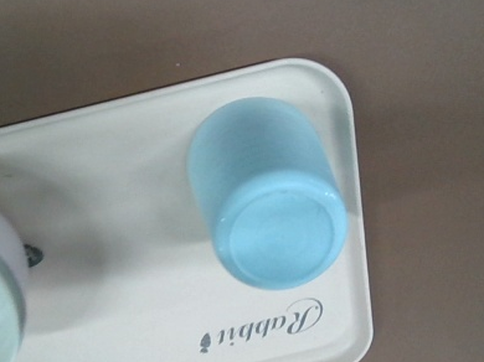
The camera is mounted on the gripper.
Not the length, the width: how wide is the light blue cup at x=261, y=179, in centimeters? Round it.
roughly 6 centimeters
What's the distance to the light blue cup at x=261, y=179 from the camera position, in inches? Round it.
roughly 7 inches
